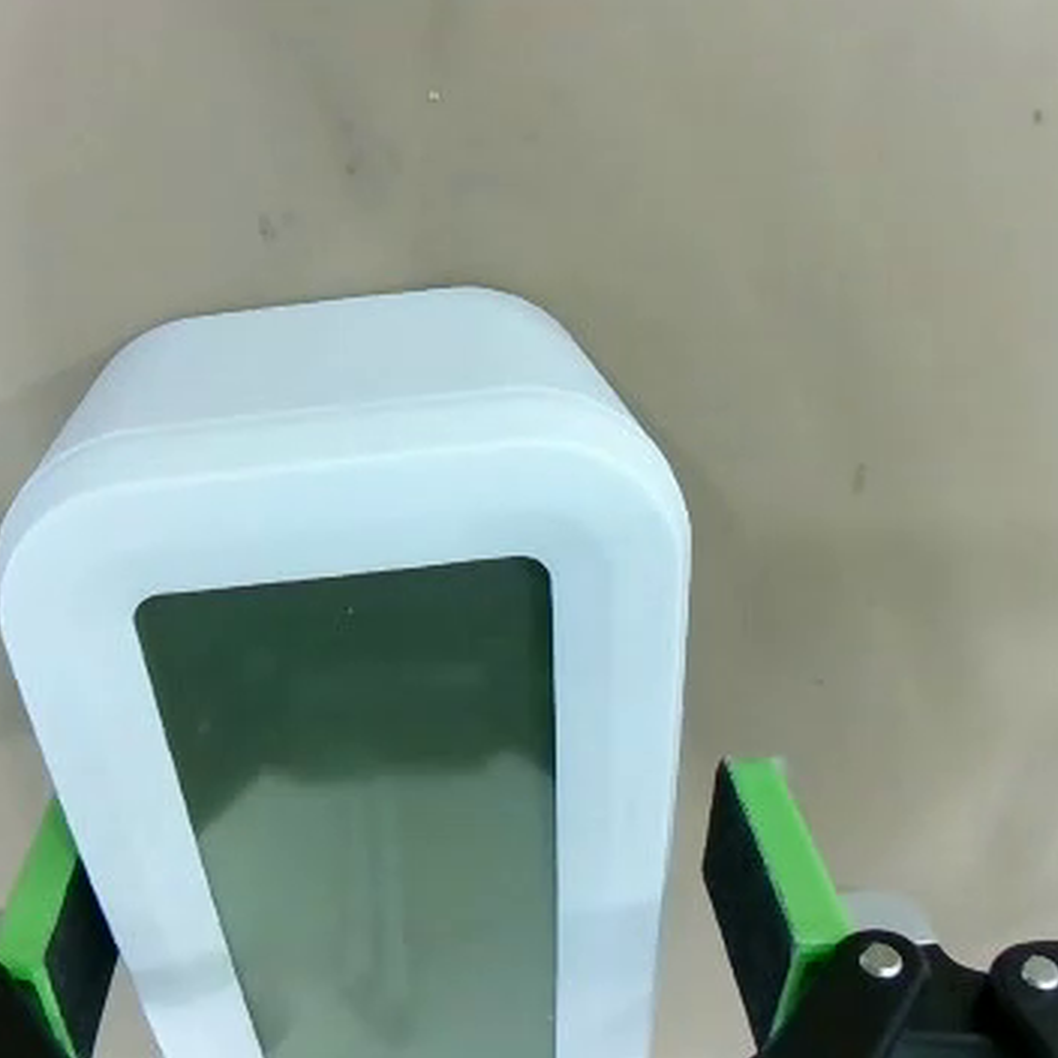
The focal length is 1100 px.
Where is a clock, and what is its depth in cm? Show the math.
Location: (344, 641)
Edges: (37, 730), (677, 714)
Span in pixels = sqrt((677 - 37)^2 + (730 - 714)^2) = 640 px
Actual span: about 6.7 cm
Depth = focal length * actual span / span in pixels = 1100 * 6.7 / 640 = 11.5 cm
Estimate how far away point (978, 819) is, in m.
0.194
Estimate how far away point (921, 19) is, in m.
0.124
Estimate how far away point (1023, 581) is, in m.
0.167
